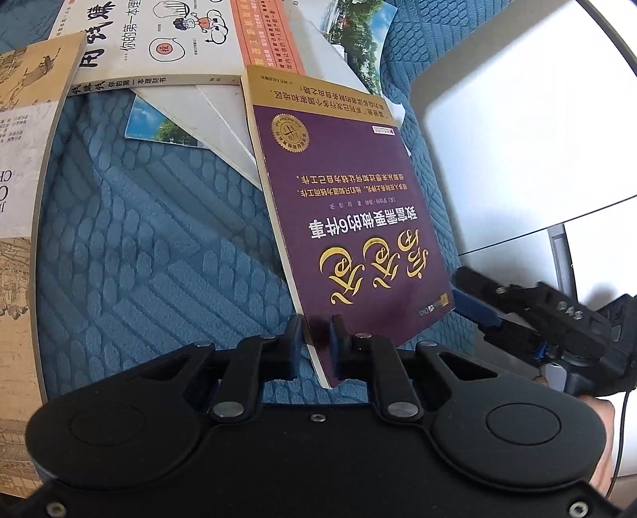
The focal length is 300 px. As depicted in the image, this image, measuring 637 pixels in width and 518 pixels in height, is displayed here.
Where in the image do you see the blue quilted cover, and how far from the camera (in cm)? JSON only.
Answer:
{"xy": [151, 255], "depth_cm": 14.3}

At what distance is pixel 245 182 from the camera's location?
18.7 cm

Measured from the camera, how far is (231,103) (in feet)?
0.630

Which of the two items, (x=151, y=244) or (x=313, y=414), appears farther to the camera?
(x=151, y=244)

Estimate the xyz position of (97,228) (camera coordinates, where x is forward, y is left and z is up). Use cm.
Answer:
(12.8, 11.7, 1.3)

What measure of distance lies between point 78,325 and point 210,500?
12.8 cm

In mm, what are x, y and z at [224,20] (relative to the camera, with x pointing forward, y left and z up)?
(185, 77, 194)

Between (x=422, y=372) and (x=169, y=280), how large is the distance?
0.423 ft

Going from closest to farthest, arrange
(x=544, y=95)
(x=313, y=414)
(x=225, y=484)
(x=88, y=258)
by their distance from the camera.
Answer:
(x=225, y=484)
(x=313, y=414)
(x=88, y=258)
(x=544, y=95)

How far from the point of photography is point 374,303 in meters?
0.190

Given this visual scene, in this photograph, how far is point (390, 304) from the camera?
197mm

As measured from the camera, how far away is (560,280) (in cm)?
28.9

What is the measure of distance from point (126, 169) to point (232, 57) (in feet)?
0.386

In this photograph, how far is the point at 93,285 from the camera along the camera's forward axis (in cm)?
12.1

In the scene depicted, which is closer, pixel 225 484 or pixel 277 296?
pixel 225 484

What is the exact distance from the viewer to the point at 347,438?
5.2 centimetres

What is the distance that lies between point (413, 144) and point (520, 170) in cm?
16.4

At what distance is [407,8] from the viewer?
0.865 ft
